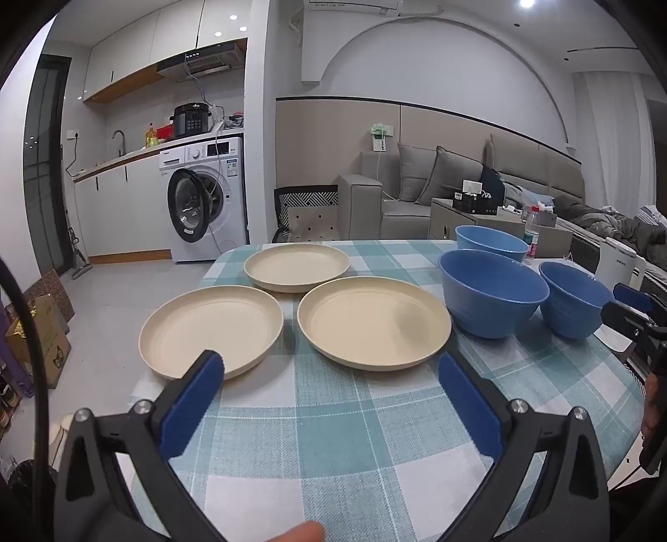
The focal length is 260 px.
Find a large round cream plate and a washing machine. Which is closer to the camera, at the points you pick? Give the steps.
Large round cream plate: at (292, 268), depth ≈ 49.7 cm
Washing machine: at (216, 209), depth ≈ 153.3 cm
Comparison: 49.7 < 153.3
Closer to the camera: large round cream plate
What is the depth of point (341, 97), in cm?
174.7
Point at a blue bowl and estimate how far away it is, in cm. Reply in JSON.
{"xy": [492, 305], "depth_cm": 24.2}
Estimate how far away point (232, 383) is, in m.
0.240
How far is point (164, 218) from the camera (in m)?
1.588
